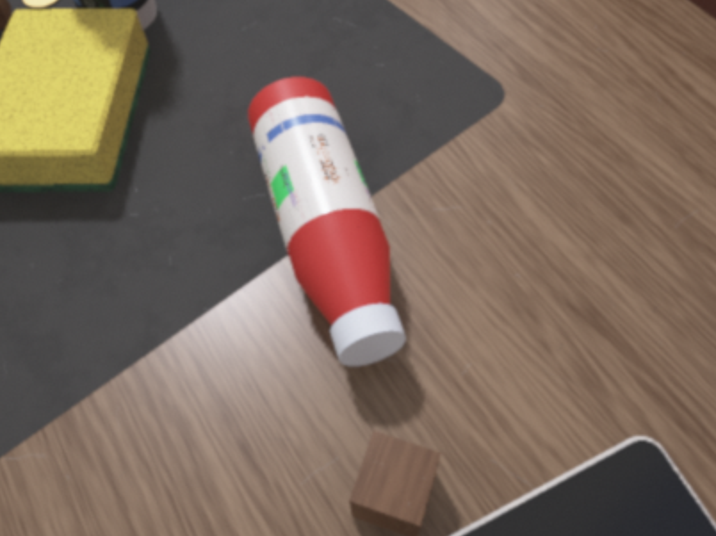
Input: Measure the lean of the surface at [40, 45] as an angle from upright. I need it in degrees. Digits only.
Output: 90
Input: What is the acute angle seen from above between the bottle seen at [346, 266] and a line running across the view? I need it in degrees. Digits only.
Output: 73
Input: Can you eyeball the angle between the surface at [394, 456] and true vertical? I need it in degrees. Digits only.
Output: 90
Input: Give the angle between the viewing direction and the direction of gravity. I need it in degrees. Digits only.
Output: 30
